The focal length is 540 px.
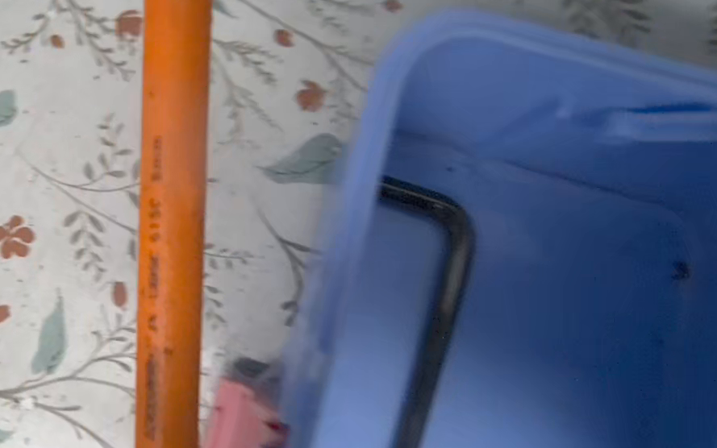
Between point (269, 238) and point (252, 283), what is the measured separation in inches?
0.71

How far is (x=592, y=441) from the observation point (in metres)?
0.24

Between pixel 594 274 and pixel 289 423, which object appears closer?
pixel 289 423

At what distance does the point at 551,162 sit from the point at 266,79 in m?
0.11

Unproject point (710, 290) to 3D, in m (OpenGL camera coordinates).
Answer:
(0.120, -0.025, -0.254)

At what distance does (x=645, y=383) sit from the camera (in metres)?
0.25

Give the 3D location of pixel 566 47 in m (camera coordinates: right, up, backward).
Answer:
(0.049, 0.042, -0.172)

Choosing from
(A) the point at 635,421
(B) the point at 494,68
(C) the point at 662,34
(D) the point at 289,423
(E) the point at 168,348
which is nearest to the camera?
(E) the point at 168,348

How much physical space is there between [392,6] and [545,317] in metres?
0.13

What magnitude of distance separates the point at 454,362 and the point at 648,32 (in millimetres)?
143

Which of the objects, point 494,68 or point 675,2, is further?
point 675,2

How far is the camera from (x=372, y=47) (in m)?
0.23

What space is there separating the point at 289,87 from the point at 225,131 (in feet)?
0.10

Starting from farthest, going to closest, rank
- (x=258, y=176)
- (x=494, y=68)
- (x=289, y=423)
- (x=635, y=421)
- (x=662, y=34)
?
(x=662, y=34), (x=635, y=421), (x=258, y=176), (x=494, y=68), (x=289, y=423)

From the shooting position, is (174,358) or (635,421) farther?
(635,421)

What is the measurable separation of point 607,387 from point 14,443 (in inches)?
8.89

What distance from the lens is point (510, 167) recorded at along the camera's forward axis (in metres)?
0.24

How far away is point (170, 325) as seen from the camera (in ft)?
0.24

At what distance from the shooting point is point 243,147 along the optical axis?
8.50 inches

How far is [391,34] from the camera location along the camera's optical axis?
23.8 cm

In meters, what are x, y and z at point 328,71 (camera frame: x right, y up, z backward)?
(-0.014, 0.056, -0.229)

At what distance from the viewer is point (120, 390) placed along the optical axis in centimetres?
19.0

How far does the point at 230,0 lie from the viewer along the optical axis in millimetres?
222
